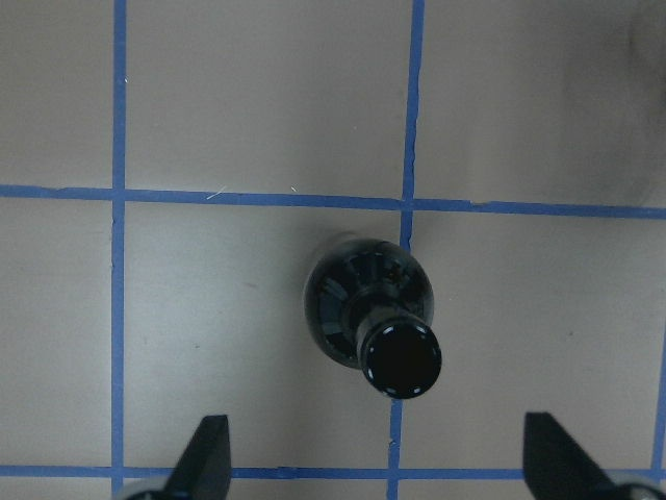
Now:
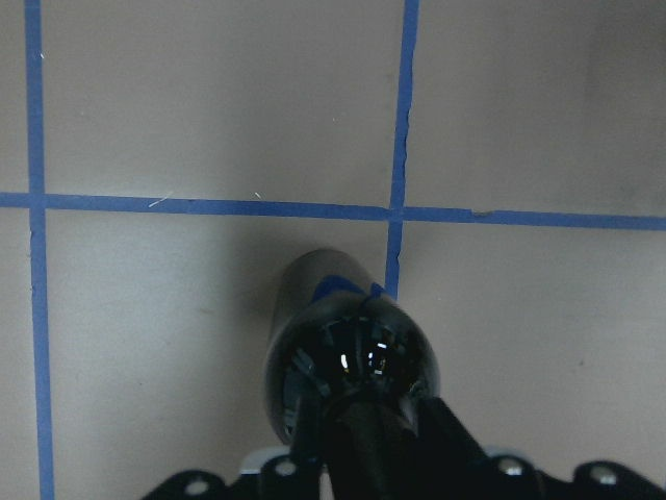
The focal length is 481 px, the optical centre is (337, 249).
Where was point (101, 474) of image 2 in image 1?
[162, 424]
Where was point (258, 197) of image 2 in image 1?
[294, 191]
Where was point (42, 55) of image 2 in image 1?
[126, 80]
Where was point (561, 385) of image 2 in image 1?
[553, 353]
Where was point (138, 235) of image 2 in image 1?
[198, 223]
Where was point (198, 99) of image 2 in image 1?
[247, 113]
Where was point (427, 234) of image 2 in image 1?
[433, 221]
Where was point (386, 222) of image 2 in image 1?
[399, 211]
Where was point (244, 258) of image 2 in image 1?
[282, 241]
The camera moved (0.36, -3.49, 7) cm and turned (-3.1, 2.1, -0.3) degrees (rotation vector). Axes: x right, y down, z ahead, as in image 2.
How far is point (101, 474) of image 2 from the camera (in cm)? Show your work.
Match in image 1: (162, 424)
Lens distortion: small
With the camera's turn undone = (162, 424) rotated by (3.1, -2.1, 0.3) degrees = (144, 396)
Disparity in y = 396 - 474 = -78 px
Pixels from centre = 396 - 249 = 147 px
Depth = (focal length * move down - pixels from centre * move ahead) / disparity = (481 * (-3.49) - 147 * 7) / (-78) = (-1678.69 - 1029) / (-78) = -2707.69 / (-78) = 34.7 cm
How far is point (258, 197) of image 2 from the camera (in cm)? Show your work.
Match in image 1: (294, 191)
Lens distortion: small
With the camera's turn undone = (294, 191) rotated by (3.1, -2.1, 0.3) degrees = (276, 164)
Disparity in y = 164 - 197 = -33 px
Pixels from centre = 164 - 249 = -85 px
Depth = (focal length * move down - pixels from centre * move ahead) / disparity = (481 * (-3.49) - (-85) * 7) / (-33) = (-1678.69 - (-595)) / (-33) = -1083.69 / (-33) = 32.8 cm
